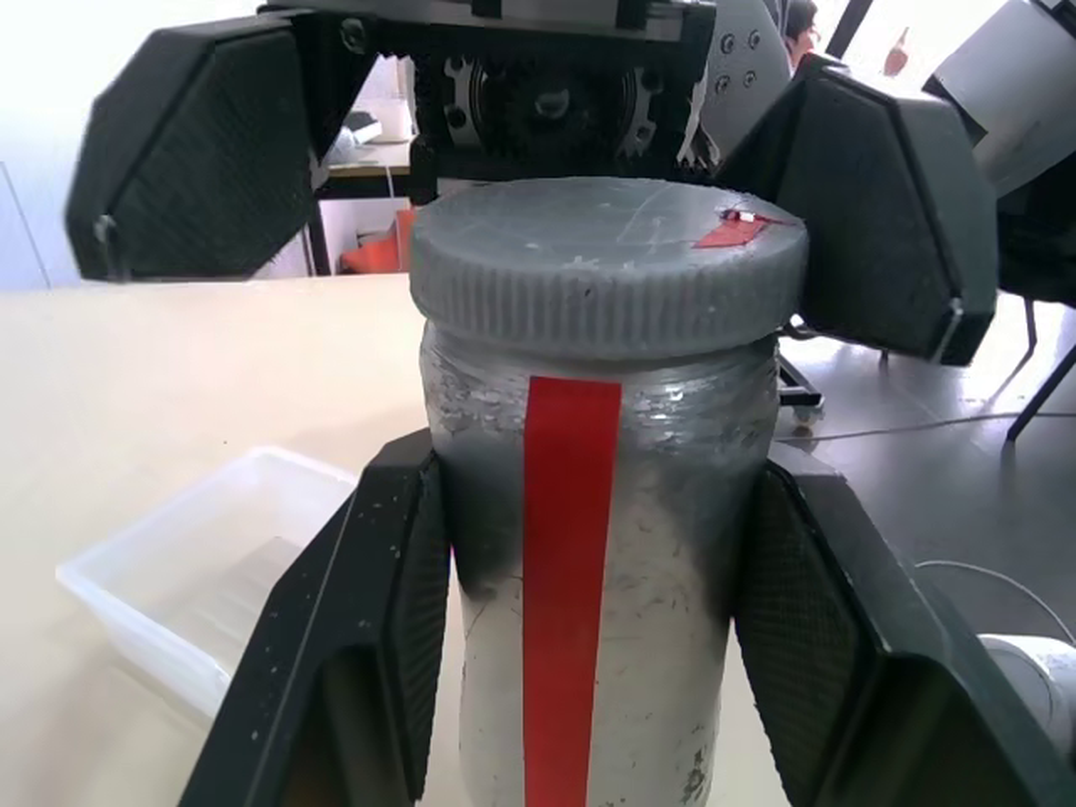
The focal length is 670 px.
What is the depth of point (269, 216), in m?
0.087
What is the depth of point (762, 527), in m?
0.080
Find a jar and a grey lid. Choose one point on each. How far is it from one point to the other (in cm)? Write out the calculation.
Jar: at (599, 369), depth ≈ 6.6 cm
Grey lid: at (589, 268), depth ≈ 6.3 cm
Gap across the image ≈ 1.0 cm
Depth gap = 6.6 − 6.3 = 0.3 cm
Total distance = √(gap across the image² + depth gap²) = √(1.0² + 0.3²) = 1.0 cm
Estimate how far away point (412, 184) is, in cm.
13.5
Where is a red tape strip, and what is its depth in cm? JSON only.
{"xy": [574, 416], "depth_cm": 6.8}
